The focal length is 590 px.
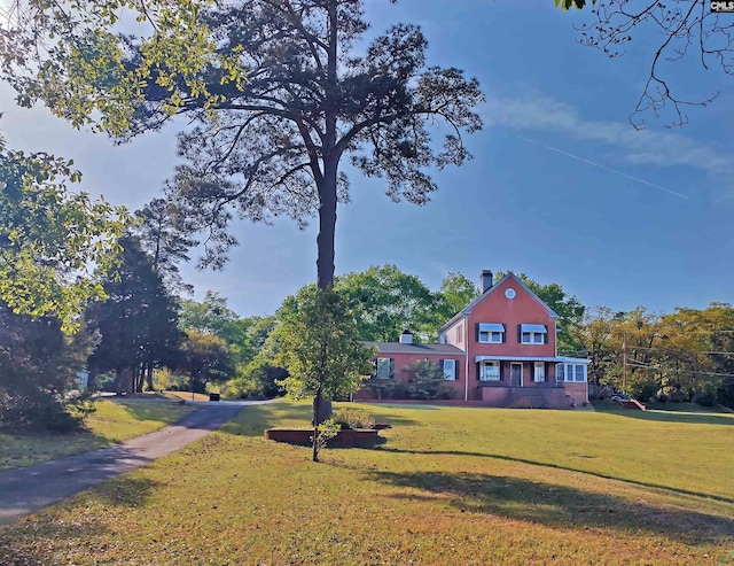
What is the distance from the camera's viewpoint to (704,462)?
14.8m

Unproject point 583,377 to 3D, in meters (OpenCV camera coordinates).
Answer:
(15.66, 6.81, 42.91)

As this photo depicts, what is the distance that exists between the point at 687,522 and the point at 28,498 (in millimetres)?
9058

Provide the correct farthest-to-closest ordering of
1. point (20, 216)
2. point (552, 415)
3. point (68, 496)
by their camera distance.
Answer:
1. point (552, 415)
2. point (68, 496)
3. point (20, 216)

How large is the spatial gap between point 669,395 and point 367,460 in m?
44.1

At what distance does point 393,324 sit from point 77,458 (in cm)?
4904

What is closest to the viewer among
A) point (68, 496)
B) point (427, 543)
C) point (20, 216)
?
point (20, 216)

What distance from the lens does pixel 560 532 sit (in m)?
7.29

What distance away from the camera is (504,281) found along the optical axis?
4366 centimetres

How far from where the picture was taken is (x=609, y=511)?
27.9 feet

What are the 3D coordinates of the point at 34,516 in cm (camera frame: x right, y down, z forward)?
(-409, 287, 729)

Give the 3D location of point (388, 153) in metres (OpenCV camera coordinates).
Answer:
(0.73, -4.44, 20.30)

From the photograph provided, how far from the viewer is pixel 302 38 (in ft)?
60.6

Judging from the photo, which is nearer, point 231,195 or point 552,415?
point 231,195

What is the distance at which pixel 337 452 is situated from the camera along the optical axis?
15.0m

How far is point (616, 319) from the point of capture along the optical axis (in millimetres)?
57188

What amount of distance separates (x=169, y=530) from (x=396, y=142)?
14945mm

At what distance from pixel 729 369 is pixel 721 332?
3.43 m

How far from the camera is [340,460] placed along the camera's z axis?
13336 millimetres

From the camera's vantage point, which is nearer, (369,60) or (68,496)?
(68,496)

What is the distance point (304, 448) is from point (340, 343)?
3.37 metres

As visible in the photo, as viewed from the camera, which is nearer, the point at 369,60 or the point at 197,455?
the point at 197,455

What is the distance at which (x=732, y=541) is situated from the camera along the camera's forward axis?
7.02 meters
